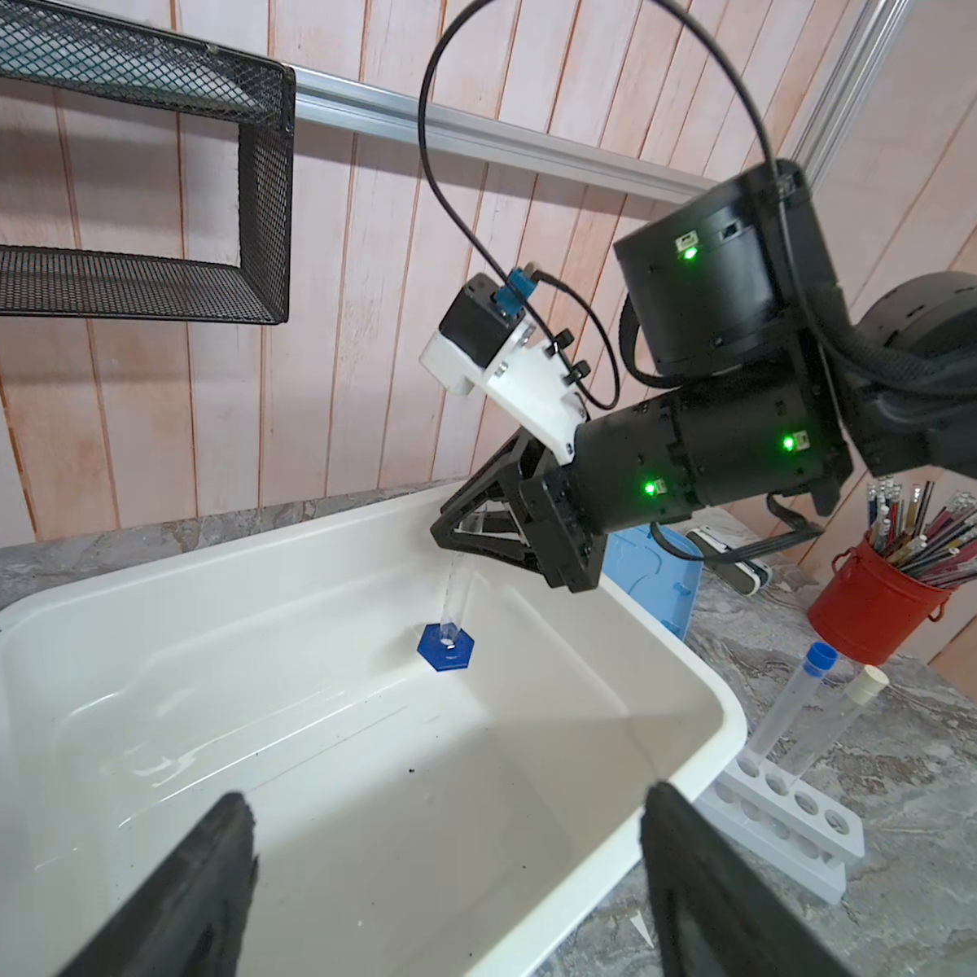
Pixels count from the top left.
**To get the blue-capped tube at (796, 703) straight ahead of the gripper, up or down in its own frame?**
down

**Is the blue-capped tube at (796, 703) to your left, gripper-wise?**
nope

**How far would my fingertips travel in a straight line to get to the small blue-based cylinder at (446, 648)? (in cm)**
approximately 32.7 centimeters

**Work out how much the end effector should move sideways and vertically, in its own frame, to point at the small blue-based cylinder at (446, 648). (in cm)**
0.5 centimeters to the right and 19.1 centimeters down

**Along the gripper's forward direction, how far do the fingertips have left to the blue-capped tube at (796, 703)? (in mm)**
approximately 221 millimeters

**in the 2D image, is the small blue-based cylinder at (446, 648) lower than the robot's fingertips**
nope

